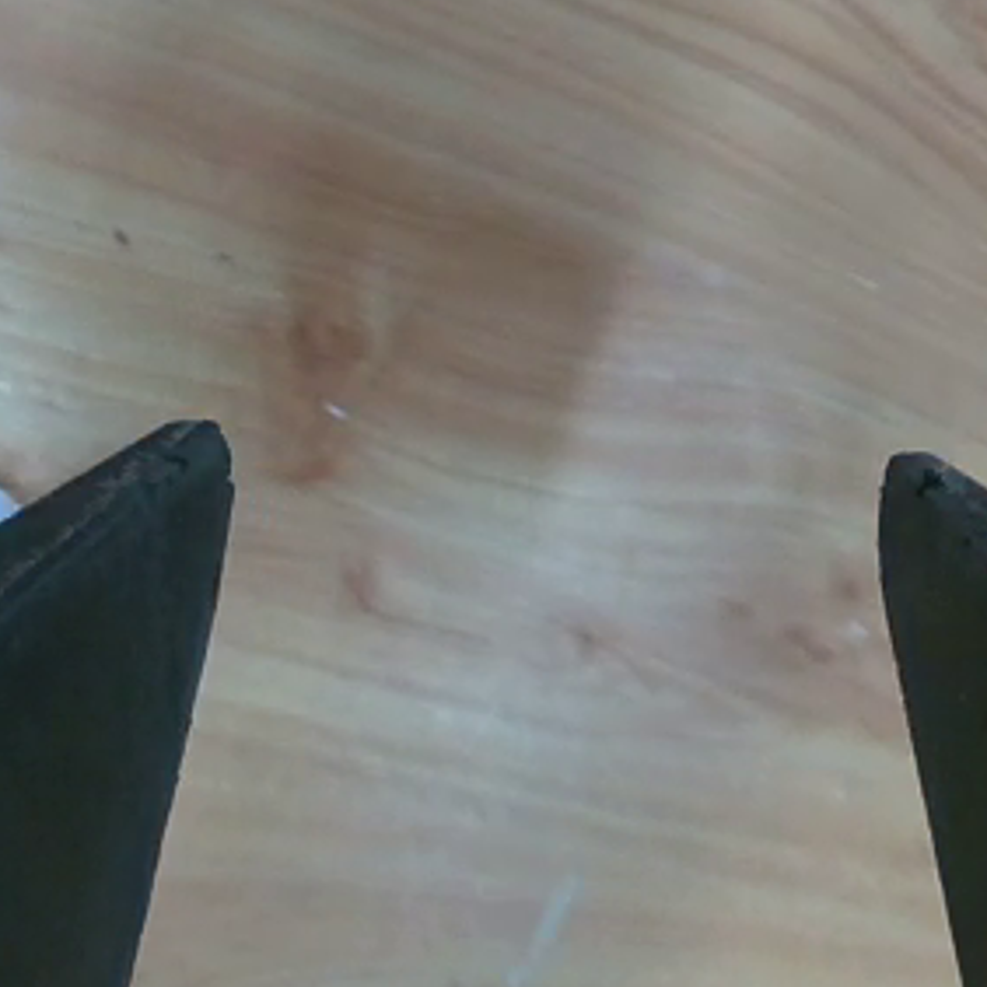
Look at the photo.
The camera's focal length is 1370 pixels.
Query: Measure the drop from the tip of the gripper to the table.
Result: The fingertips are 5.3 centimetres off the table.
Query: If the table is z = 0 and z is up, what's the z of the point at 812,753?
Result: Relative to the table, the height of the point at 812,753 is 0.0 centimetres.
